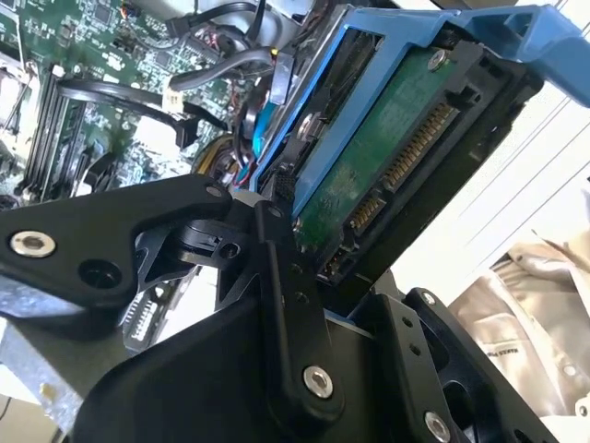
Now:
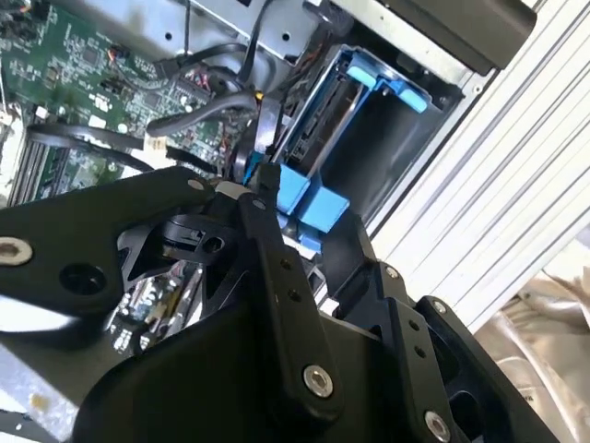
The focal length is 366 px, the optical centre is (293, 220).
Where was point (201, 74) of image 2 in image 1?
[210, 33]
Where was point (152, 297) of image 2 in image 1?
hidden
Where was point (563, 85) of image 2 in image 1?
hidden
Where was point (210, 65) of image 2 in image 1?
[219, 24]
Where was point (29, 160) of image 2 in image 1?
[47, 118]
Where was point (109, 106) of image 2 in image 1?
[121, 65]
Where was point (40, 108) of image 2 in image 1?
[56, 66]
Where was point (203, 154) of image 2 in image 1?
[213, 112]
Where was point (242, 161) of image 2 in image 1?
[252, 118]
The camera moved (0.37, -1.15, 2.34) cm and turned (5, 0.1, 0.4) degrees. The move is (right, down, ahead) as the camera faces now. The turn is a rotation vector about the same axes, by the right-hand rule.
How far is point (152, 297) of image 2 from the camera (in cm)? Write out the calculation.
Match in image 1: hidden, so can't triangulate
Estimated depth ~ 40.9 cm
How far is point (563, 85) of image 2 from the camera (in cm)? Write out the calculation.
Match in image 1: hidden, so can't triangulate
Estimated depth ~ 34.6 cm
